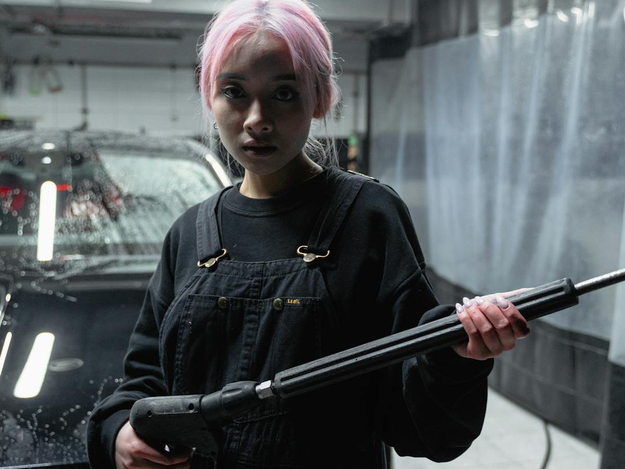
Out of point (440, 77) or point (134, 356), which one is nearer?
point (134, 356)

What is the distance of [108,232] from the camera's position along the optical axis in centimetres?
263

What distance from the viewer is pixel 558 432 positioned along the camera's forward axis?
4.13 m

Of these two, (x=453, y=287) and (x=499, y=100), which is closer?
(x=499, y=100)

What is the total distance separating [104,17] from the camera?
6.87m

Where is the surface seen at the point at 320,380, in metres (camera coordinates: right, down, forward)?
(0.01, 0.19, 0.99)

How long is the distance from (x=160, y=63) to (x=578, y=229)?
22.0 feet

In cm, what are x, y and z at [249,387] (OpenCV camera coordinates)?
(-8, 21, 104)

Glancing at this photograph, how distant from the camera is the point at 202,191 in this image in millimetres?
2744

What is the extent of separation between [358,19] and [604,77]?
3272mm

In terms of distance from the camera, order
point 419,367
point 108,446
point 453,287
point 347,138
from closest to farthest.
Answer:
1. point 419,367
2. point 108,446
3. point 453,287
4. point 347,138

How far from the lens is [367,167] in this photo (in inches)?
339

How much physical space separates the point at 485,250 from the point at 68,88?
610 centimetres

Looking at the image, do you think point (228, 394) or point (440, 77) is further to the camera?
point (440, 77)

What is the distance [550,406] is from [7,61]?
745 centimetres

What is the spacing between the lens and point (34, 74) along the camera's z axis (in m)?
9.15

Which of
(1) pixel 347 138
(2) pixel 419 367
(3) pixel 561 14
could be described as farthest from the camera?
(1) pixel 347 138

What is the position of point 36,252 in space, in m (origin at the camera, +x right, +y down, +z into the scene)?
(-0.88, 0.06, 2.52)

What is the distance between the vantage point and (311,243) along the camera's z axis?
1.11 metres

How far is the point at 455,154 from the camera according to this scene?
5412mm

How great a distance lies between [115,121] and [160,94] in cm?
62

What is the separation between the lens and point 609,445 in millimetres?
3311

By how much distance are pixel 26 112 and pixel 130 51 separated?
4.57 feet
